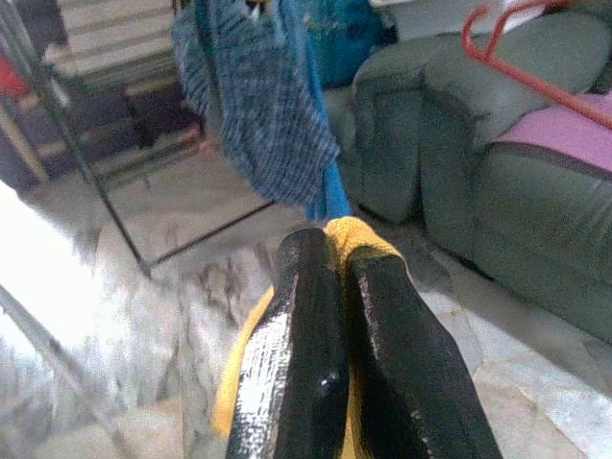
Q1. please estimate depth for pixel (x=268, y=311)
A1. Approximately 6.9 cm.

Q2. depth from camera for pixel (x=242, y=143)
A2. Looks like 80.7 cm.

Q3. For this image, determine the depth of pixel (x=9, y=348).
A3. I'd estimate 110.7 cm.

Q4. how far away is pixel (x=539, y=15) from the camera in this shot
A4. I'd say 101.1 cm.

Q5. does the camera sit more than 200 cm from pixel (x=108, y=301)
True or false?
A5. false

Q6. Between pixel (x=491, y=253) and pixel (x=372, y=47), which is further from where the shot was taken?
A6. Pixel (x=372, y=47) lies farther out.

